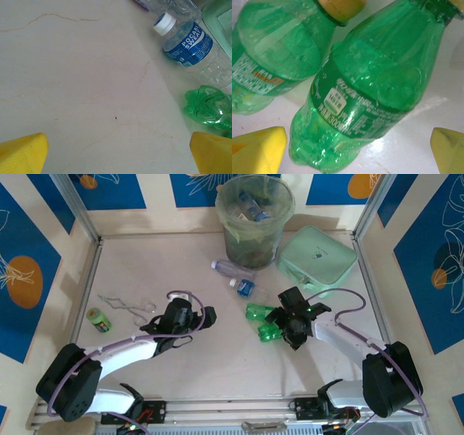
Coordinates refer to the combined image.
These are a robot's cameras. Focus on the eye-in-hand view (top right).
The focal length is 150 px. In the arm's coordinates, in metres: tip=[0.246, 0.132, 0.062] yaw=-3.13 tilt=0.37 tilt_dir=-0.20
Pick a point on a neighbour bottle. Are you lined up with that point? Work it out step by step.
Neighbour bottle: at (271, 52)
Where the gripper would land: (358, 135)
Gap right in the picture: about -0.052 m
Gap up in the picture: about 0.048 m
Picture right, in the arm's axes = (cos(yaw), sin(yaw)) = (cos(-3.13), sin(-3.13)) = (-1.000, -0.012)
Picture up, in the arm's axes = (-sin(yaw), cos(yaw)) = (0.012, -1.000)
Move = gap right * picture right + gap up * picture up = -0.052 * (-1.000, -0.012) + 0.048 * (0.012, -1.000) = (0.053, -0.047) m
Target = tip + move = (0.246, 0.132) + (0.053, -0.047) = (0.299, 0.085) m
Distance to move = sqrt(0.053^2 + (-0.047)^2) = 0.071 m
Lined up (within 0.02 m)? 0.071 >= 0.02, so no
